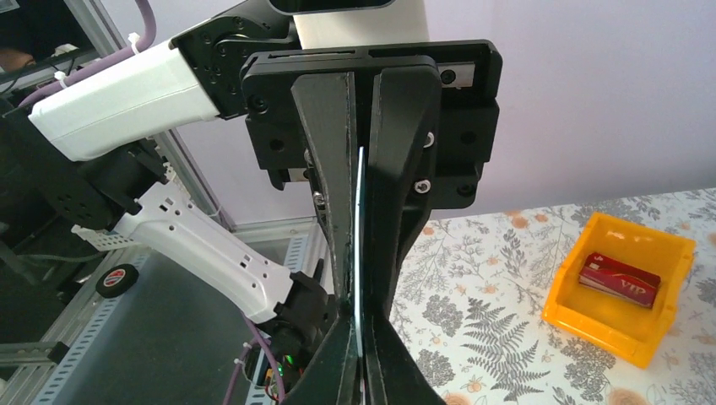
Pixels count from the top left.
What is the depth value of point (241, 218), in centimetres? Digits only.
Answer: 81.0
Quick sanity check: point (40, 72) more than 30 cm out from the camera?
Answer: yes
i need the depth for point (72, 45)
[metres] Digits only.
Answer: 0.609
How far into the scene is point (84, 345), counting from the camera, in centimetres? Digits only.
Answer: 63.7
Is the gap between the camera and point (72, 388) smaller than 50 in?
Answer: yes
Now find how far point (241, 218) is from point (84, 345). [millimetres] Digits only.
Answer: 358
